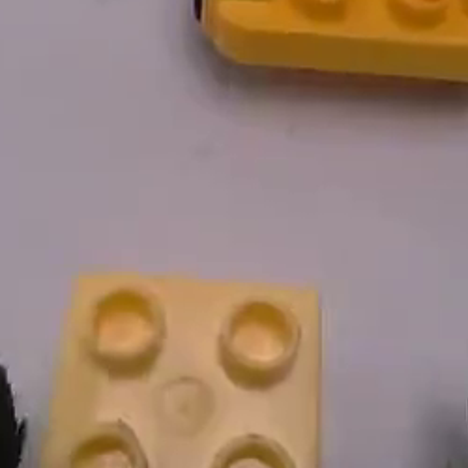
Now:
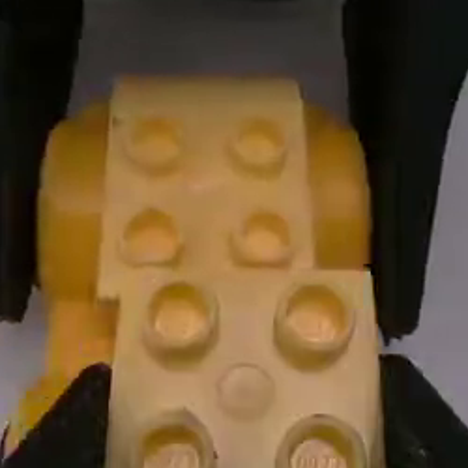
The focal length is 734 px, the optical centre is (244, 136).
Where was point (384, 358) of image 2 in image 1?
on the gripper
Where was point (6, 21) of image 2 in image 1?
out of view
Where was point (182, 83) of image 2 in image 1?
out of view
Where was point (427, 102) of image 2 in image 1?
out of view
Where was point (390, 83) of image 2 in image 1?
out of view
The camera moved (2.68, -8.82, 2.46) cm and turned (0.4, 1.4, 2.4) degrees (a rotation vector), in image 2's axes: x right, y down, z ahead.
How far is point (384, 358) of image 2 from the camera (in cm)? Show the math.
Match in image 1: it moves with the camera, so can't triangulate
Depth ≈ 9.1 cm
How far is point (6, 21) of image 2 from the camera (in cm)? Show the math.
Match in image 1: out of view, so can't triangulate
Depth ≈ 10.8 cm
